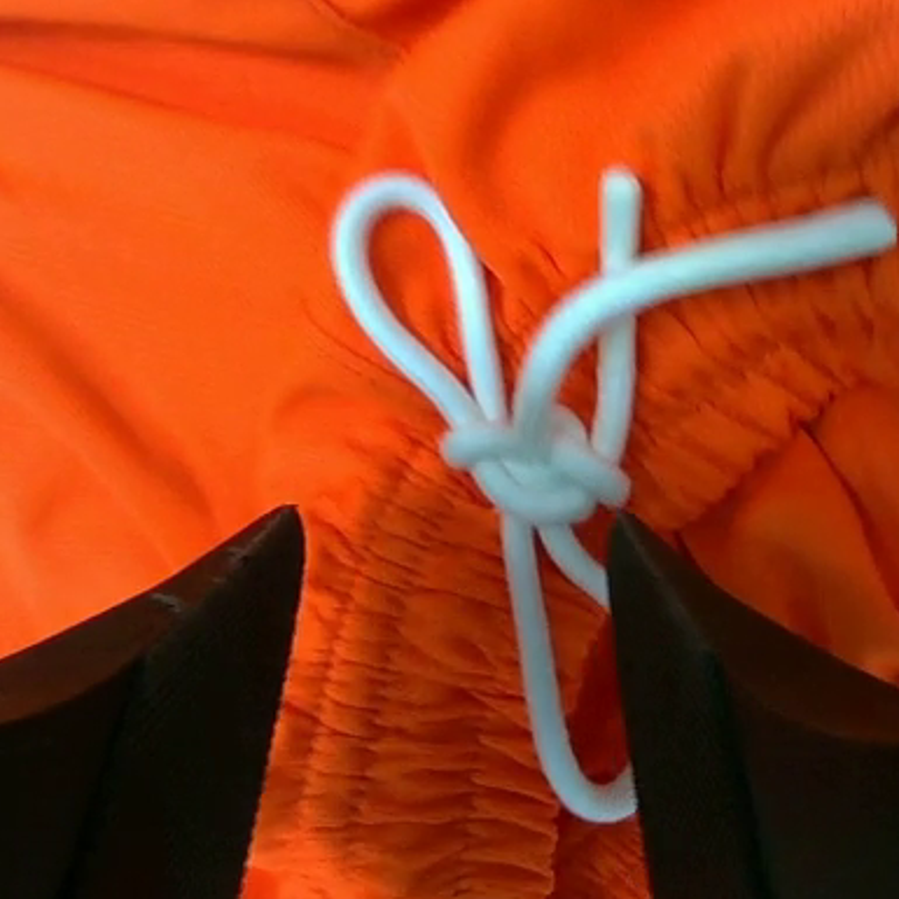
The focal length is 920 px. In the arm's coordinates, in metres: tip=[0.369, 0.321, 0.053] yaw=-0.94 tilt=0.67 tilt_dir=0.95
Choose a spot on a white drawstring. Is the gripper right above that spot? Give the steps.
White drawstring: pixel (531, 456)
Going straight down, the gripper lands at: (458, 523)
Offset right in the image ~ 0.013 m
Offset up in the image ~ 0.014 m
Image right, in the arm's axes = (cos(yaw), sin(yaw)) = (cos(-0.94), sin(-0.94)) = (0.590, -0.808)
Image up, in the arm's axes = (-sin(yaw), cos(yaw)) = (0.808, 0.590)
Move = offset right * image right + offset up * image up = 0.013 * (0.590, -0.808) + 0.014 * (0.808, 0.590) = (0.019, -0.002) m
Goal = tip + move = (0.369, 0.321) + (0.019, -0.002) = (0.388, 0.319) m
Length of the move = sqrt(0.019**2 + (-0.002)**2) = 0.019 m
Lined up (within 0.02 m)? 0.019 < 0.02, so yes
